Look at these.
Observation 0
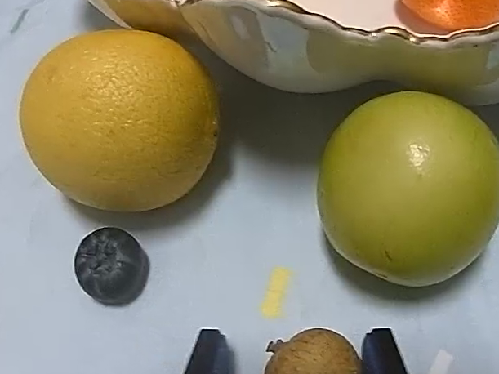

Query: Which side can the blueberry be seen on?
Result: left
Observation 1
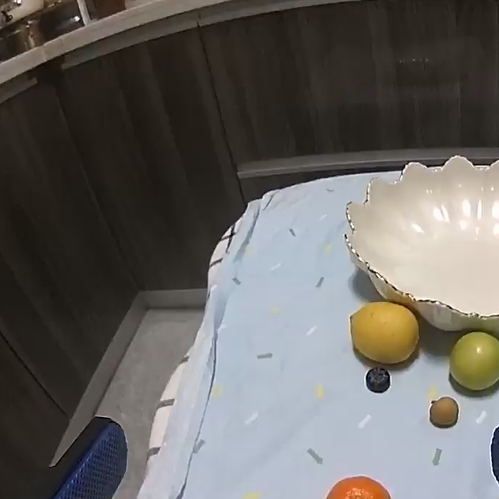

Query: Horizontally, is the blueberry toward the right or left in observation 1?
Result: right
